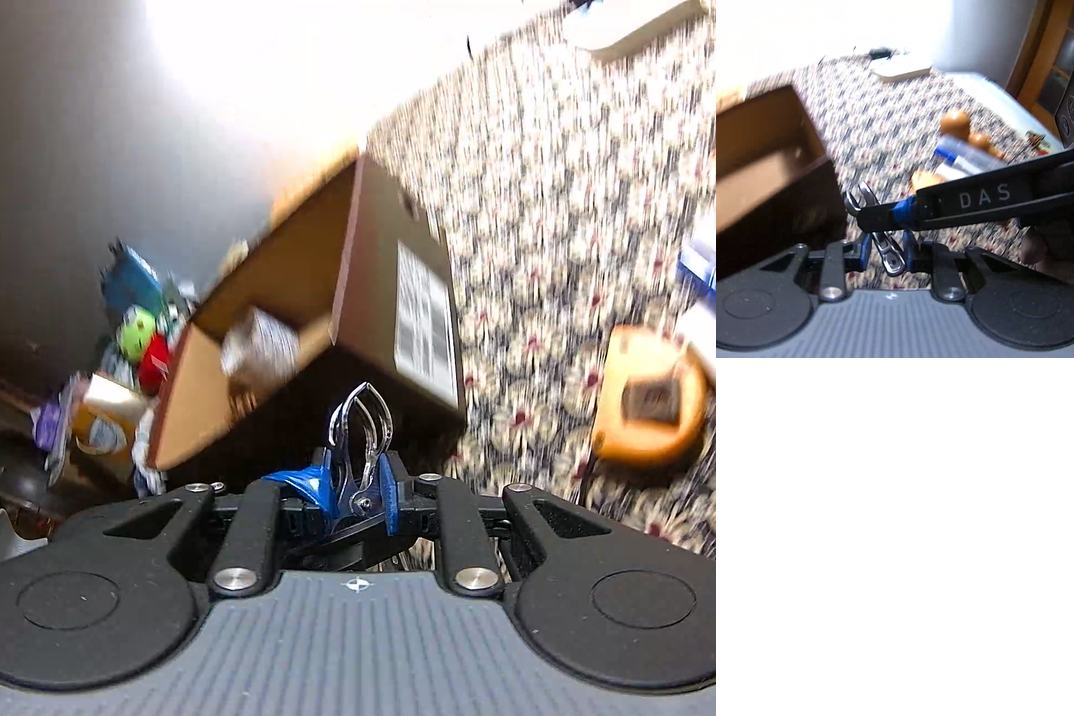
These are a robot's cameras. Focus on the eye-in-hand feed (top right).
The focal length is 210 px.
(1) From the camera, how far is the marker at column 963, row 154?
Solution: Around 28.6 cm.
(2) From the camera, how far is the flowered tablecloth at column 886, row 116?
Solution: Around 37.3 cm.
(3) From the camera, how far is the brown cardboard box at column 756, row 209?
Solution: Around 13.3 cm.
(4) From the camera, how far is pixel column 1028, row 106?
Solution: Around 112.1 cm.
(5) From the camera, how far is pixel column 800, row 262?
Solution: Around 7.3 cm.
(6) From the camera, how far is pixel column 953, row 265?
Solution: Around 7.8 cm.
